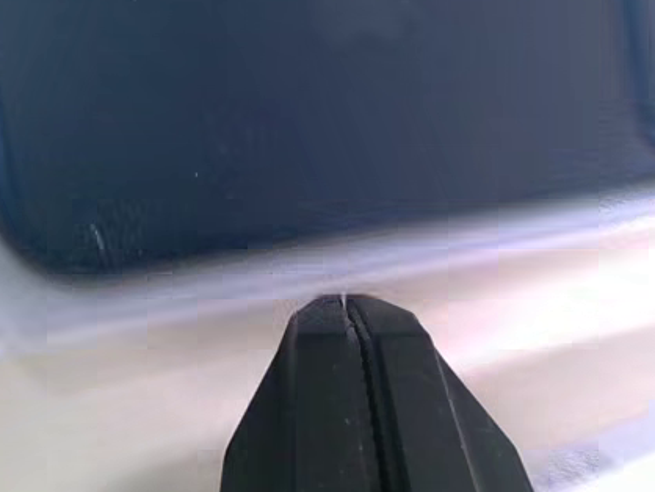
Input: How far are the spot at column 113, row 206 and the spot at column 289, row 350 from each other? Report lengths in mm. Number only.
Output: 43
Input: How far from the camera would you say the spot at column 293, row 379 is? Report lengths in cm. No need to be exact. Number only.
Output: 7
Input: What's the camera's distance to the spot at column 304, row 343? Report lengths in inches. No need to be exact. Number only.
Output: 3
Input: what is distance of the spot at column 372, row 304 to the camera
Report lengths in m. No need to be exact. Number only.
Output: 0.09
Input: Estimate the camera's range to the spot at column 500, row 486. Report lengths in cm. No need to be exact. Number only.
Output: 6
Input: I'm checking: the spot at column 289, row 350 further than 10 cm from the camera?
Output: Nope
